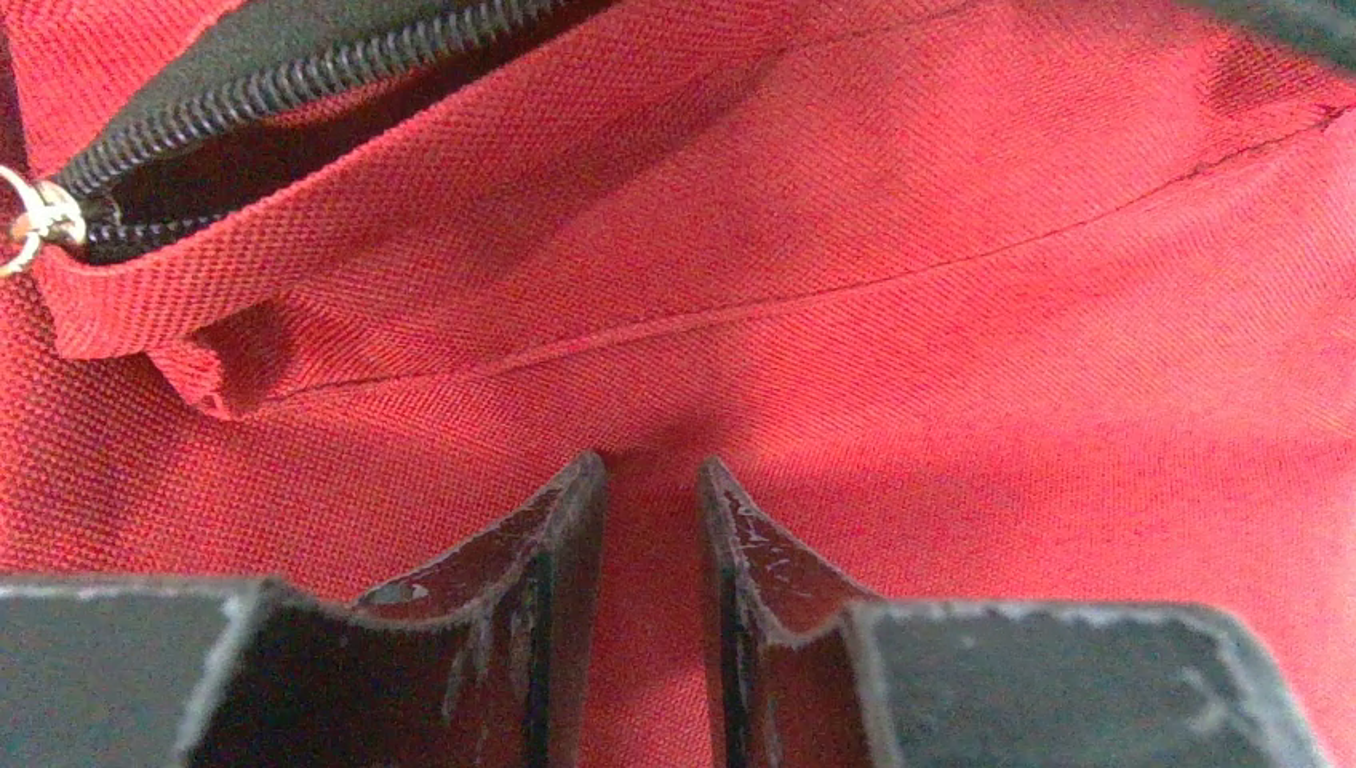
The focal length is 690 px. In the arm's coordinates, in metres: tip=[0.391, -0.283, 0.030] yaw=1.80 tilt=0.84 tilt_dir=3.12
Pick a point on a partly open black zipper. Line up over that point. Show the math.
Partly open black zipper: at (288, 80)
Where the gripper would land: (644, 466)
Gap right in the image ≈ -0.058 m
Gap up in the image ≈ 0.062 m
Image right, in the arm's axes = (cos(yaw), sin(yaw)) = (cos(1.80), sin(1.80)) = (-0.227, 0.974)
Image up, in the arm's axes = (-sin(yaw), cos(yaw)) = (-0.974, -0.227)
Move = gap right * image right + gap up * image up = -0.058 * (-0.227, 0.974) + 0.062 * (-0.974, -0.227) = (-0.047, -0.071) m
New position = tip + move = (0.391, -0.283) + (-0.047, -0.071) = (0.344, -0.354) m
Distance to move = sqrt((-0.047)^2 + (-0.071)^2) = 0.085 m
Lined up to begin with (within 0.02 m)? 0.085 >= 0.02, so no
